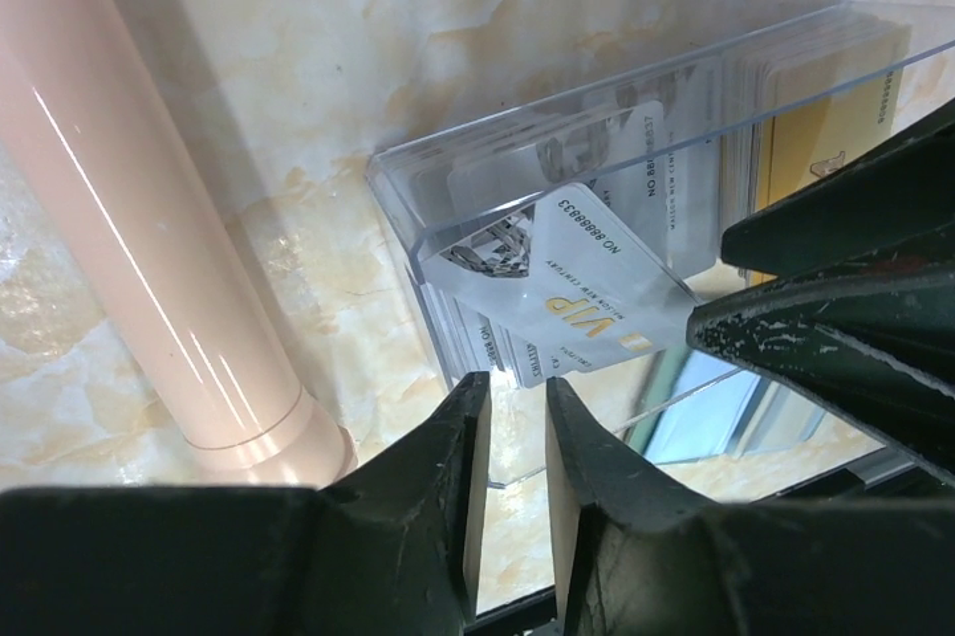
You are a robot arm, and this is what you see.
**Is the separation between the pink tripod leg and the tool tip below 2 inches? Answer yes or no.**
no

